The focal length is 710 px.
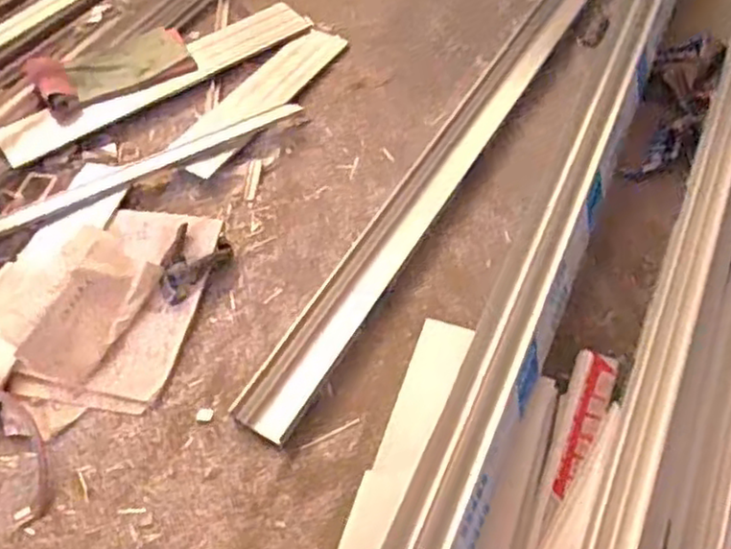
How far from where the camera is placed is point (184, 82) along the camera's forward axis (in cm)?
116.7

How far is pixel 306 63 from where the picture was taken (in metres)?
1.172

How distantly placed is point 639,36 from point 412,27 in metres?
0.380

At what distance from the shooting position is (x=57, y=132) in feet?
3.655

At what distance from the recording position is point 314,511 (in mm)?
770

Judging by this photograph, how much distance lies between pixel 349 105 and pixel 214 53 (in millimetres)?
262

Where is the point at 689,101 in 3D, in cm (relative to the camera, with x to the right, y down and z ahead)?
(47.6, -25.4, 104.7)

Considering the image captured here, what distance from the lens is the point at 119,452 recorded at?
2.692 feet

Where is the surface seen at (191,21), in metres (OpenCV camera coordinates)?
(-0.311, -0.451, 1.272)

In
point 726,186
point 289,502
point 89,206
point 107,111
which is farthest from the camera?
point 107,111

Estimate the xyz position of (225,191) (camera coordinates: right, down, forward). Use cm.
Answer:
(-20.4, -12.1, 104.4)

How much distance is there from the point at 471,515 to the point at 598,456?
0.540 ft

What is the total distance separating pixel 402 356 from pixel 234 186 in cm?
37.7

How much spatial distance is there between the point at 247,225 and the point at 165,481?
1.220 feet

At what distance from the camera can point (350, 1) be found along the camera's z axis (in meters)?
1.265

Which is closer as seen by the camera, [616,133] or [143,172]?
[616,133]

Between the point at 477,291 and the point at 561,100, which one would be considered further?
the point at 561,100

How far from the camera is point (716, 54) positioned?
106.9 cm

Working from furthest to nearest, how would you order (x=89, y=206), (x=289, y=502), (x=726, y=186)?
(x=89, y=206), (x=726, y=186), (x=289, y=502)

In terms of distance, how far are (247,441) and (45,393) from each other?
10.14 inches

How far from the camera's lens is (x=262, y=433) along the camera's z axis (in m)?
0.820

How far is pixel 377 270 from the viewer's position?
0.934m
